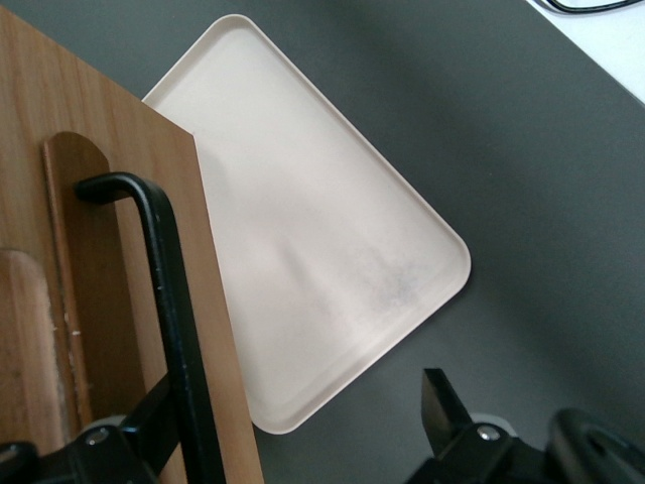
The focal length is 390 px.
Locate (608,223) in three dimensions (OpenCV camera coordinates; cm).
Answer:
(24.4, -1.7, 33.4)

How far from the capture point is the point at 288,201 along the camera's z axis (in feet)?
1.324

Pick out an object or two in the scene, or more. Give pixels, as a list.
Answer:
- thin black wire handle (165, 301)

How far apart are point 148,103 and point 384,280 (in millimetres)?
337

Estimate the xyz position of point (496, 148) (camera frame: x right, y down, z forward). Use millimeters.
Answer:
(157, -87, 359)

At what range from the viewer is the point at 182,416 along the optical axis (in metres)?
0.120

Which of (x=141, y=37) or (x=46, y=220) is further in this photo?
(x=141, y=37)

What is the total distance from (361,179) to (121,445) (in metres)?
0.325

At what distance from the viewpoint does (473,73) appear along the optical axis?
14.47 inches

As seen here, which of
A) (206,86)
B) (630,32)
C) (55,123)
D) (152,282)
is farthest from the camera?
(206,86)

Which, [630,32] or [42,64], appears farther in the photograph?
[630,32]

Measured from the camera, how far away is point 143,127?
21.3 centimetres

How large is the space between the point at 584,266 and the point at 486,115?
0.530 ft

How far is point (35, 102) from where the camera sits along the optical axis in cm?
14.8

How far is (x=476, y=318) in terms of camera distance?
13.98 inches

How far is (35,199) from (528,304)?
0.359 m

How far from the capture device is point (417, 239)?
0.371m

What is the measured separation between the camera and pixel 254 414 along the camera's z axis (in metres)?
0.396
